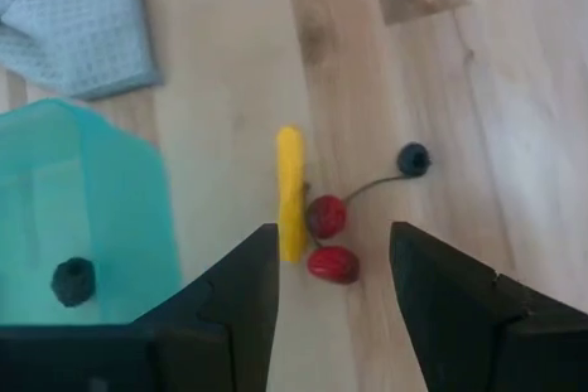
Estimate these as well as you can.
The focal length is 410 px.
(1) If the dark berry located at (414, 161) were pushed sideways toward the image's nearest edge, would it go right or left?
Solution: Right
(2) If a pointer landed on the dark berry located at (414, 161) when it was meant for the yellow banana located at (289, 208), which direction would correct it, right or left?
Solution: Left
